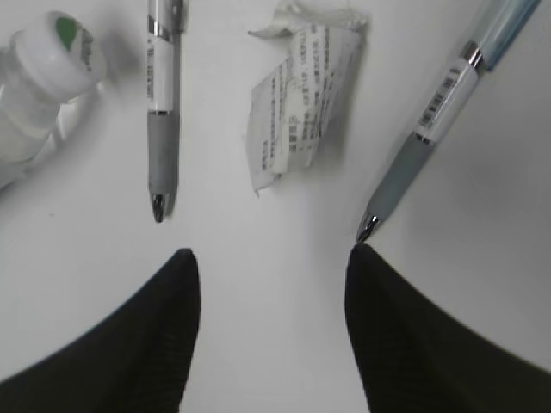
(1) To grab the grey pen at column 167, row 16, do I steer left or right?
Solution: Left.
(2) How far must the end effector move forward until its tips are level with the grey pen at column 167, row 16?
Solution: ~3.8 inches.
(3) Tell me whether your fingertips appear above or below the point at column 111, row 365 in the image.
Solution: Above.
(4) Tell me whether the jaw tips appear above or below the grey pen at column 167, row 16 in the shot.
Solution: Below.
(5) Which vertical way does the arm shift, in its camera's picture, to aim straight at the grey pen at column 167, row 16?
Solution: Up.
